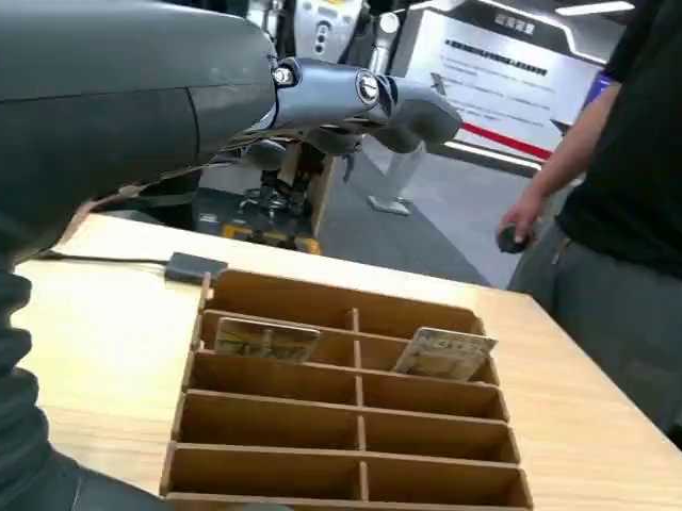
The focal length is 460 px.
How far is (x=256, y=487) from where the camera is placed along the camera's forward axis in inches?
9.47

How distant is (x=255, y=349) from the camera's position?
265mm

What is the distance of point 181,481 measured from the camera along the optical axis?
22.8cm

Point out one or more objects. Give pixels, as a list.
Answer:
- organizer [343, 426]

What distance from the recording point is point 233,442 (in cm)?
25.6

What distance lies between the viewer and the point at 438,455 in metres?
0.287

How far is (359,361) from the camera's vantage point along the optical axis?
11.35 inches

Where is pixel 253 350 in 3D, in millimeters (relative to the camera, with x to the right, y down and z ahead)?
(-51, 55, 265)

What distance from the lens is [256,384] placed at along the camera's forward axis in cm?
27.2

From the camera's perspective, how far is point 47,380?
1.155 feet

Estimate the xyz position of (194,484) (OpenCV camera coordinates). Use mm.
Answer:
(-74, 116, 231)
